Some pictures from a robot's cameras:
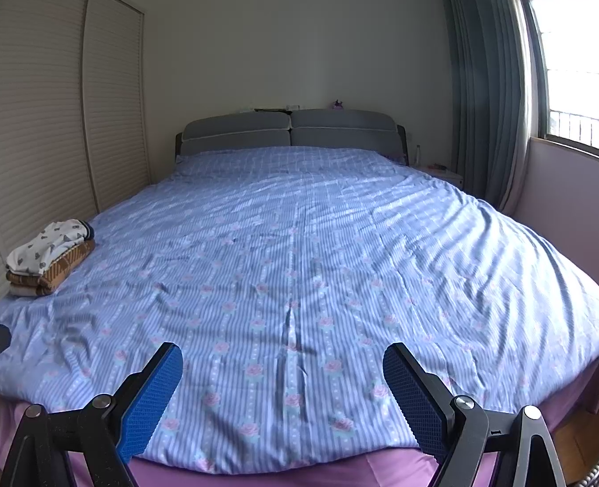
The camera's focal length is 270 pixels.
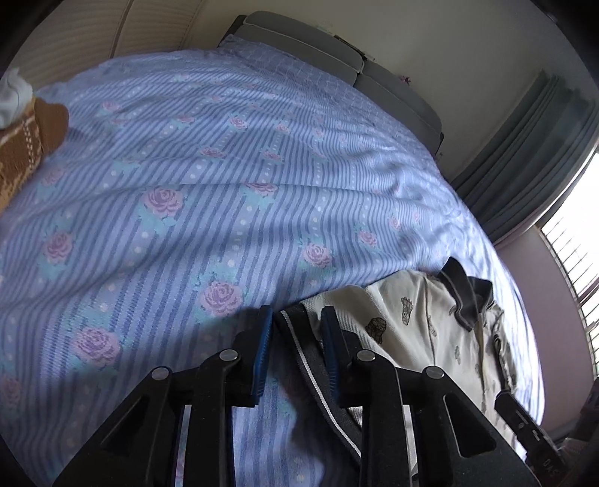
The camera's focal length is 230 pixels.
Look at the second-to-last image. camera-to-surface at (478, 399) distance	0.2 meters.
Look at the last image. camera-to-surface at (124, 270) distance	0.1 meters.
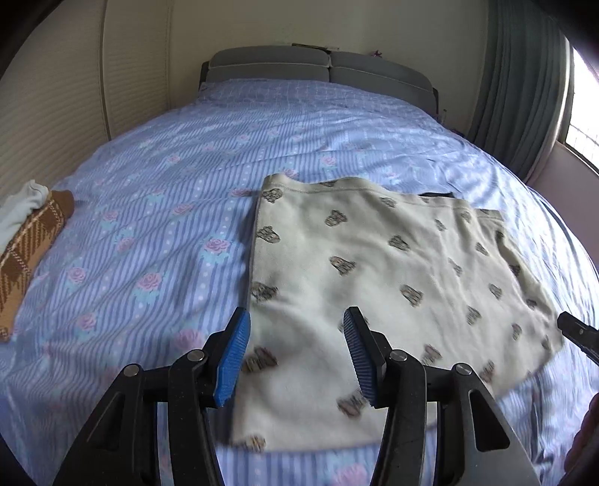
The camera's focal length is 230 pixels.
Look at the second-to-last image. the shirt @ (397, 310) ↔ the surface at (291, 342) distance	0.1 meters.
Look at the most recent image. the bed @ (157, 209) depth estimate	0.2 meters.
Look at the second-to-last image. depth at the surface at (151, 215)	0.1 meters.
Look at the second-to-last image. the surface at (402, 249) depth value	0.2 meters.
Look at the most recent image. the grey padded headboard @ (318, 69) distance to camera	1.3 meters.
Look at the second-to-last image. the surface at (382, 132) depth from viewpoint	0.7 meters.
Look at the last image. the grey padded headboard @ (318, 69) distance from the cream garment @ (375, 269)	1.7 meters.
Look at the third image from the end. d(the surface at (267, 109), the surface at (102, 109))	1.4 meters.
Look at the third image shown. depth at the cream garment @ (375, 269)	0.2 meters.
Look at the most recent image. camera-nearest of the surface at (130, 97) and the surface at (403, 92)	The surface at (130, 97).
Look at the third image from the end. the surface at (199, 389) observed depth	0.2 meters.
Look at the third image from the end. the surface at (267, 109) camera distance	2.2 meters.
